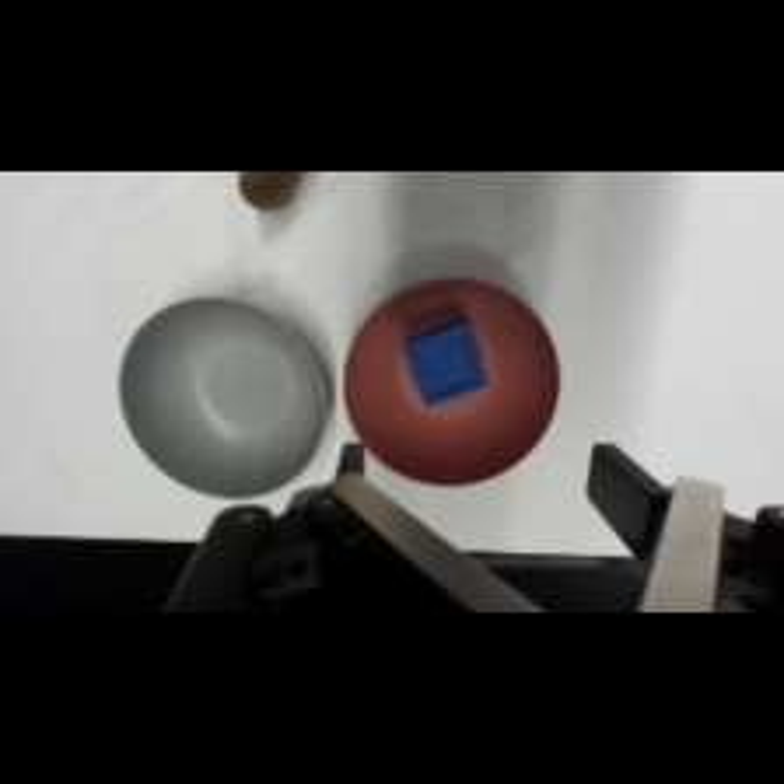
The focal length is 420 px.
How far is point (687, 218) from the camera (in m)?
0.354
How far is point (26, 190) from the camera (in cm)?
36.7
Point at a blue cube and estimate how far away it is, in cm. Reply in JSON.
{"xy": [446, 362], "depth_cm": 35.1}
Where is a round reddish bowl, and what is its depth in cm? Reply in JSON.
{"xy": [477, 435], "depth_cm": 40.0}
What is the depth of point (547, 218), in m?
0.358
